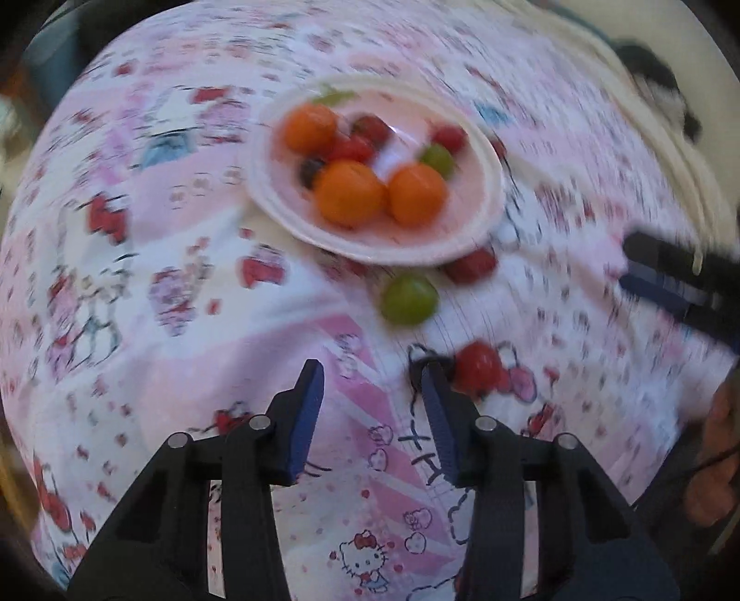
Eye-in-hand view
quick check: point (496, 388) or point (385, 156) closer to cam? point (496, 388)
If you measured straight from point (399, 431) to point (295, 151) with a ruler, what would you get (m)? 0.199
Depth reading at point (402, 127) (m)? 0.224
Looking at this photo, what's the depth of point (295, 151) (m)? 0.184
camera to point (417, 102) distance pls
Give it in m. 0.220
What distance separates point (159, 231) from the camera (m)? 0.151
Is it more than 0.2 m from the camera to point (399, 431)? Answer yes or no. No.
